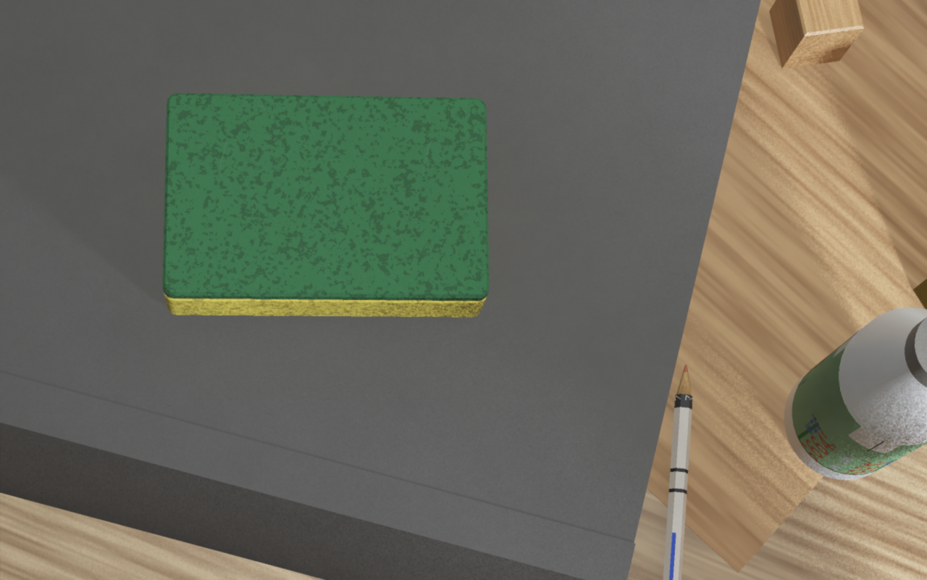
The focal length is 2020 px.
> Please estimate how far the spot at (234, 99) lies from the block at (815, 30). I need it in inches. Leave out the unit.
13.4
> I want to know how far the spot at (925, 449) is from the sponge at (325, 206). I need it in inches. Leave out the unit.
14.6
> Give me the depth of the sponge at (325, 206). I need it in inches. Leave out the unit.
26.4
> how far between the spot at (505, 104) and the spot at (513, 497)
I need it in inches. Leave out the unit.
5.5
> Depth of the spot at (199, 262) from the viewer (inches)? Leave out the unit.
26.1
